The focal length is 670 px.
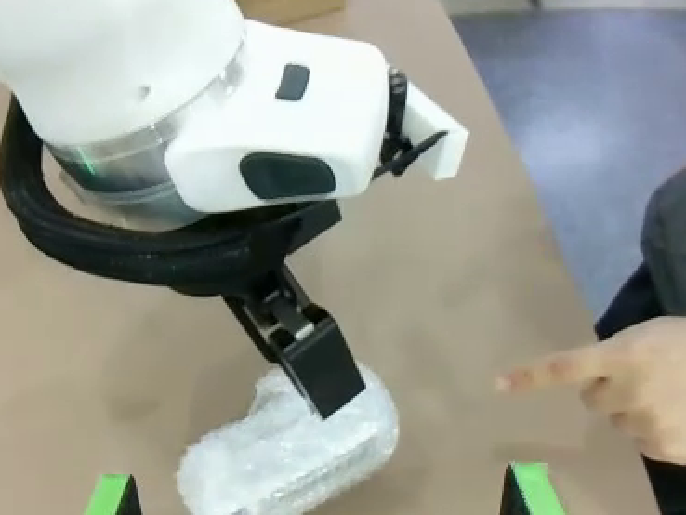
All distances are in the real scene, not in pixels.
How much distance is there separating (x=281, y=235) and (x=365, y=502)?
0.266 m

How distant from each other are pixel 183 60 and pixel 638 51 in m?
2.369

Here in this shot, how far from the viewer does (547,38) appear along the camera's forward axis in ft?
7.166

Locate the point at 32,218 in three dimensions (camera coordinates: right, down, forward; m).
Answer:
(-0.113, -0.015, 0.231)

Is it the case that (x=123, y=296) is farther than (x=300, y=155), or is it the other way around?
(x=123, y=296)

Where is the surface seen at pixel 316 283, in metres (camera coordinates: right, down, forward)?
(-0.021, 0.021, 0.561)

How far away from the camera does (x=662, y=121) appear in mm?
1993

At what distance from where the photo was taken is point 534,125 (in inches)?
76.89

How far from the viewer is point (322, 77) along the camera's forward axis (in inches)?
9.46

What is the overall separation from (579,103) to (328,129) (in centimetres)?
199.3

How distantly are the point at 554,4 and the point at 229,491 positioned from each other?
2354 millimetres

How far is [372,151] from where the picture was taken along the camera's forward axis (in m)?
0.233

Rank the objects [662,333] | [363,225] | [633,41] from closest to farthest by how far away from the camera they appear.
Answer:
[662,333] → [363,225] → [633,41]

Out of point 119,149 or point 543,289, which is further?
point 543,289

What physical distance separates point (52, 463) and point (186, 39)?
0.391 metres

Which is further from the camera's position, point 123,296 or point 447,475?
point 123,296

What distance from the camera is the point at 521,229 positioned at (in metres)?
0.594

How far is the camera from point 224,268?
0.250 meters

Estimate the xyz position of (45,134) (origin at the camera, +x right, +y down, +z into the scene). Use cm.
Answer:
(-10.2, -4.3, 21.6)

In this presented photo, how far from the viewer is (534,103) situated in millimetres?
2007

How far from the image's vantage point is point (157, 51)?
0.196 meters

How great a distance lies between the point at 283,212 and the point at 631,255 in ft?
5.404

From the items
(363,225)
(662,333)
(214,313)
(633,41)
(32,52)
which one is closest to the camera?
(32,52)
